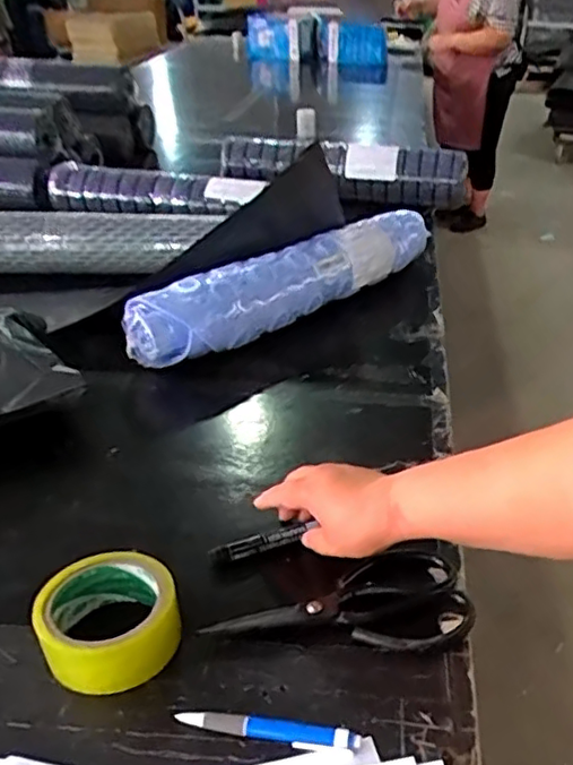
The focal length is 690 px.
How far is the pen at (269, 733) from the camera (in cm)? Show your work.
Edges: (174, 718), (362, 745)
Real span across the line of sight ≈ 12.9 cm
Span in pixels = √((362 - 174)² + (745 - 718)²) = 190 px
Distance from the camera = focal length · real span / span in pixels = 690 · 12.9 / 190 = 46.8 cm
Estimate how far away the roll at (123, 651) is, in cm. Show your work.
Edges: (31, 623), (181, 623)
Real span across the line of sight ≈ 11.2 cm
Span in pixels = 181 - 31 = 150 px
Distance from the camera = focal length · real span / span in pixels = 690 · 11.2 / 150 = 51.5 cm
